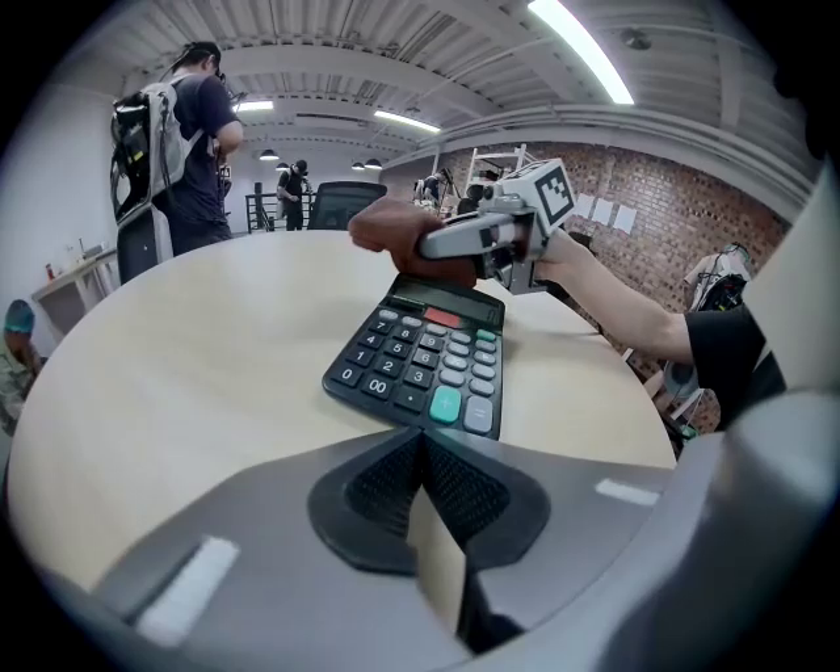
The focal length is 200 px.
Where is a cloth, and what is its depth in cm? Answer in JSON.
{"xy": [391, 234], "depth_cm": 16.6}
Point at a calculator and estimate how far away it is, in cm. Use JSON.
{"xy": [428, 362], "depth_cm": 14.7}
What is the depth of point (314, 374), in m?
0.14
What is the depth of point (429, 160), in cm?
407.9
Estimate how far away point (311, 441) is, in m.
0.10
